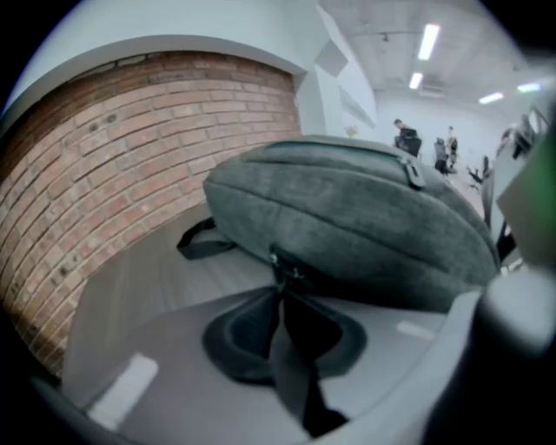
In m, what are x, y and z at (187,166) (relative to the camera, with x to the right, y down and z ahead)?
(-0.355, -0.218, 0.422)

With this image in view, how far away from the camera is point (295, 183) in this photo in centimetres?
10.4

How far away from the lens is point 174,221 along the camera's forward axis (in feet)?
1.334

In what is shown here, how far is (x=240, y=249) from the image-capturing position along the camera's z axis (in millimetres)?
221

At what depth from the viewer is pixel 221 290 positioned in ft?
0.499

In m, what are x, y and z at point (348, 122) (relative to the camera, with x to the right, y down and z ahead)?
(0.763, -1.091, 1.124)

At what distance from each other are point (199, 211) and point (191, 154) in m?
0.235

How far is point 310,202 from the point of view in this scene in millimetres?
91

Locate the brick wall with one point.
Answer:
(130, 147)

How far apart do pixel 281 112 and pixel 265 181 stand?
2.828 ft

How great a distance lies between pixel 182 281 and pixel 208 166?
0.475 meters

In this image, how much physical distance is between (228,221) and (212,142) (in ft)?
1.580

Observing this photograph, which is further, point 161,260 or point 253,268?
point 161,260

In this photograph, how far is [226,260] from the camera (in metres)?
0.201

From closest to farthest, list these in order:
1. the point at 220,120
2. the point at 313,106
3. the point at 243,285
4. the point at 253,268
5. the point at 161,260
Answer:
the point at 243,285 → the point at 253,268 → the point at 161,260 → the point at 220,120 → the point at 313,106

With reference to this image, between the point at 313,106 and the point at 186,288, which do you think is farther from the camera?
the point at 313,106

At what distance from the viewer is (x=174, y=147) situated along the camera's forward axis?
0.365 metres

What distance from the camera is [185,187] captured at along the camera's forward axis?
1.440 feet
